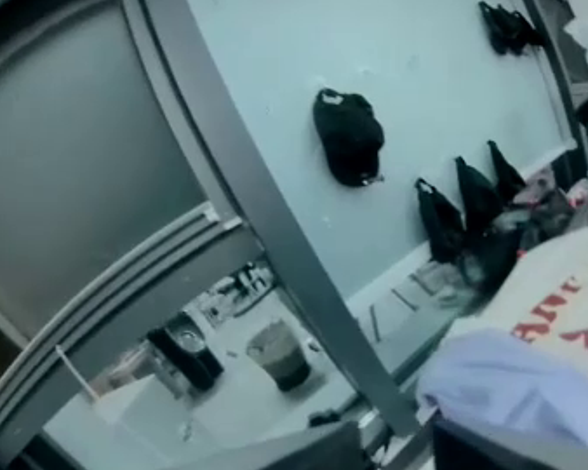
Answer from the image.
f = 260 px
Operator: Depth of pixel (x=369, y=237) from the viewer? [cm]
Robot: It's 66.4 centimeters away.
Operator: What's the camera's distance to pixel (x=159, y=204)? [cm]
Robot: 67.5 centimeters or so.
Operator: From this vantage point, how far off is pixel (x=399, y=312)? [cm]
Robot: That's 87.2 centimeters.
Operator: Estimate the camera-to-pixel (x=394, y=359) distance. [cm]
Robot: Looks like 74.5 centimeters.
